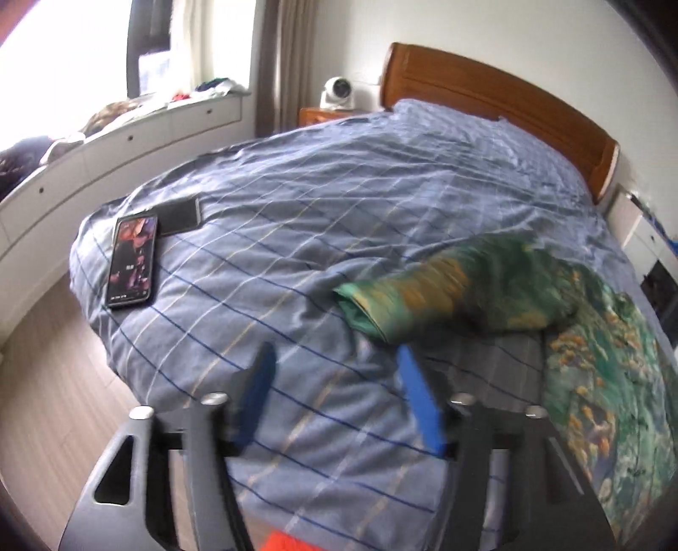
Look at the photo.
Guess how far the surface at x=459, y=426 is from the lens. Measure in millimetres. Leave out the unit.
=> 62
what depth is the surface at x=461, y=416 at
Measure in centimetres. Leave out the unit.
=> 6.5
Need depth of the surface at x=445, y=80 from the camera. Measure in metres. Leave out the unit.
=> 1.226
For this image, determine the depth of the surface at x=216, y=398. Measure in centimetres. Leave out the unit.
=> 7.1
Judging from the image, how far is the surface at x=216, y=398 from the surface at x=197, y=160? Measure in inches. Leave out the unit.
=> 25.1
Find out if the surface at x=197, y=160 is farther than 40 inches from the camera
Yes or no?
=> No.
